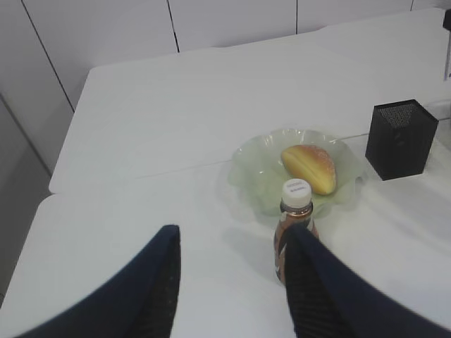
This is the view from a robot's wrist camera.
To tow the black pen holder at (403, 128) toward the nearer side edge of the picture, do you pull it right? Yes.
To slide the black pen holder at (403, 128) to the horizontal centre of the photo, which way should it move, left or right? Left.
